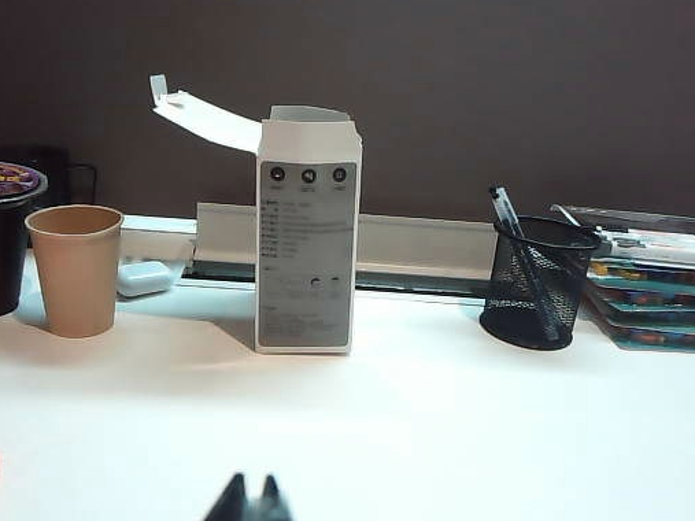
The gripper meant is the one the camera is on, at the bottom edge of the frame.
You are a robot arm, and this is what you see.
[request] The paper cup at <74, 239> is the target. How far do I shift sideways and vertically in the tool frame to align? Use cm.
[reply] left by 17.6 cm, then down by 14.5 cm
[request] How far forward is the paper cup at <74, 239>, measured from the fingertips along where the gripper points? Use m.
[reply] about 0.353 m
